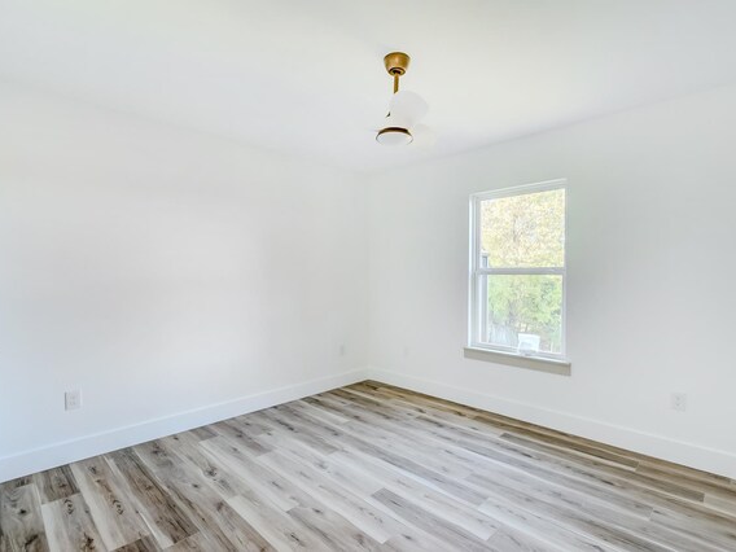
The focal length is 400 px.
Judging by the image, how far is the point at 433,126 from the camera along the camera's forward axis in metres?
3.05

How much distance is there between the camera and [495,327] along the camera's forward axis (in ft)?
11.8

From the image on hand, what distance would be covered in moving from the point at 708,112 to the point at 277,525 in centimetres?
342

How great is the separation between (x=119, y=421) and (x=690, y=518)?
11.4 ft

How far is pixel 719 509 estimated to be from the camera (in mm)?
2042

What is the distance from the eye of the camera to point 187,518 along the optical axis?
6.83 feet

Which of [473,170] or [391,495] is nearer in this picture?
[391,495]

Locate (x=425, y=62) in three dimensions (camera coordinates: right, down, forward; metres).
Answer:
(0.31, -1.14, 2.16)

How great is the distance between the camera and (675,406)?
8.37ft

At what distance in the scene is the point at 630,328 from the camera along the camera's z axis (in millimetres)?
2744

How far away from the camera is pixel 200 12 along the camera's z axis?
71.8 inches

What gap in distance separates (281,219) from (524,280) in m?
2.25

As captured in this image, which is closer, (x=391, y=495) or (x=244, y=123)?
(x=391, y=495)

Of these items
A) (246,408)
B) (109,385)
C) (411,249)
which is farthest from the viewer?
(411,249)

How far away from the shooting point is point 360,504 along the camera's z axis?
7.17 feet

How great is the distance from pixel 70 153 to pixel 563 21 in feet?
9.77

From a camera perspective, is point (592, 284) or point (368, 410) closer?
point (592, 284)

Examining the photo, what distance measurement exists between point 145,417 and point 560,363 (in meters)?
3.12

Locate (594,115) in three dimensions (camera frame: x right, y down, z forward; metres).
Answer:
(1.62, -1.15, 2.83)

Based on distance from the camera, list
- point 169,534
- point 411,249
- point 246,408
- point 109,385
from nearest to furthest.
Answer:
point 169,534 → point 109,385 → point 246,408 → point 411,249

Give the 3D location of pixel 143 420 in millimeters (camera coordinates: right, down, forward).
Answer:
(-1619, 1044, 2992)

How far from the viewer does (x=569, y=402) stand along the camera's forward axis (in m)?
3.04

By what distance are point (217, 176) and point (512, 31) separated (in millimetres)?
2453
